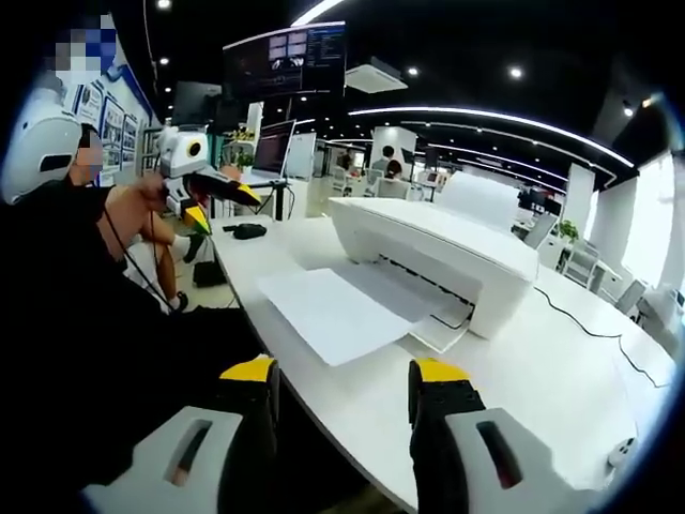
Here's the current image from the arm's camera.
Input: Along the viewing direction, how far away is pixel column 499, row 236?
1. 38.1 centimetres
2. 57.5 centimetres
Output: 1.
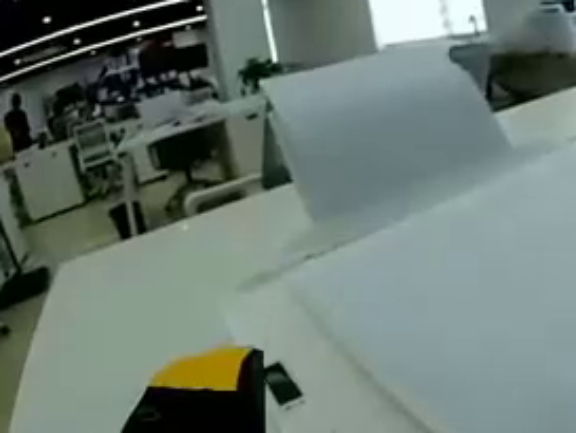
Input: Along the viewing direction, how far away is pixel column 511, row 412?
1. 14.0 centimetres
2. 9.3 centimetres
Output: 1.
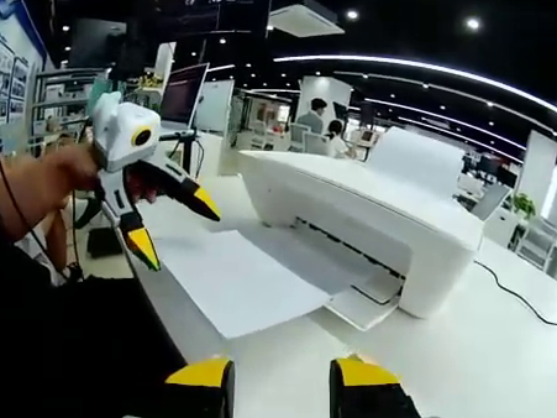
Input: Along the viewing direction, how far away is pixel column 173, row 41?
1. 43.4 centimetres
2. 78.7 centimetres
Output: 2.
